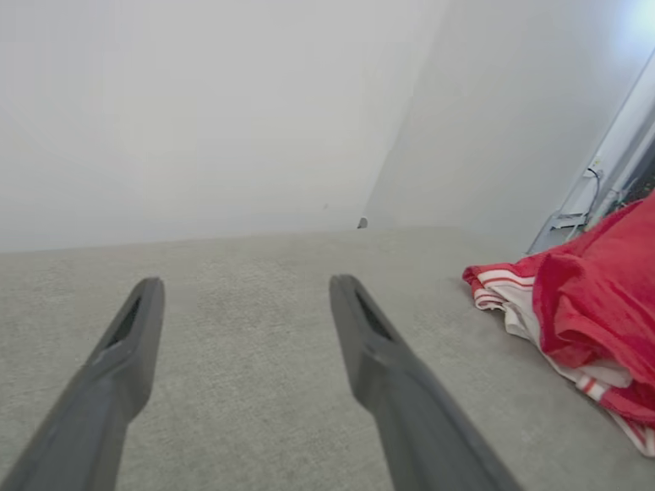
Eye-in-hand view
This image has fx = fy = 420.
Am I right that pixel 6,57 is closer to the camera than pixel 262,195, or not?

Yes.

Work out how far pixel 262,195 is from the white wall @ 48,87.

Approx. 29.8 centimetres.

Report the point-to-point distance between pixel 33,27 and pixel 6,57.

Approx. 3.4 centimetres.

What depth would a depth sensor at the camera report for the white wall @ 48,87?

Approx. 33.5 centimetres.

